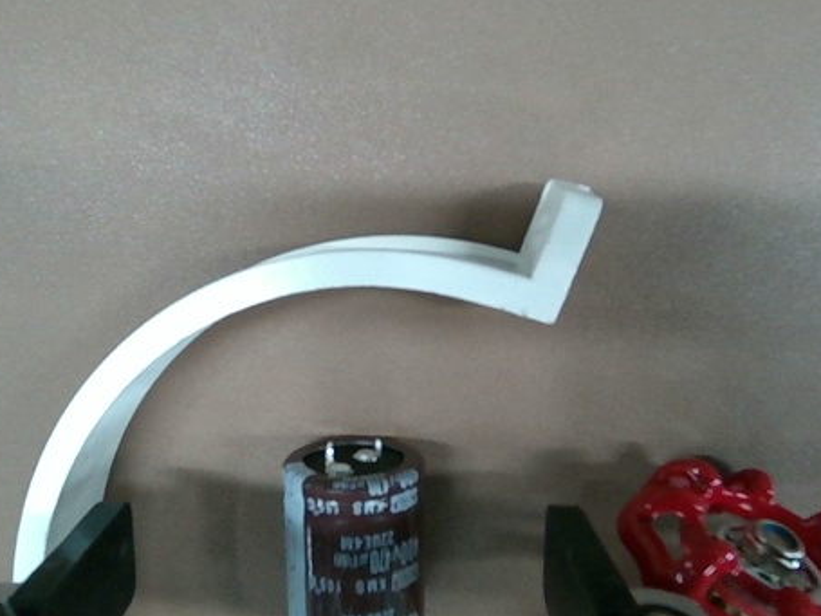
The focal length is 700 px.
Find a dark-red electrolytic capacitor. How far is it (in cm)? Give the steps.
Location: (354, 560)
Endpoints: (287, 570), (420, 567)
Span in the image = √((420 − 287)² + (570 − 567)²) = 133 px
Actual span ≈ 2.7 cm
Distance from the camera = focal length × actual span ÷ span in the image = 700 × 2.7 ÷ 133 = 14.2 cm
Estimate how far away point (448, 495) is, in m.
0.164
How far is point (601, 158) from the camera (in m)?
0.153
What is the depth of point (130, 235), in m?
0.163
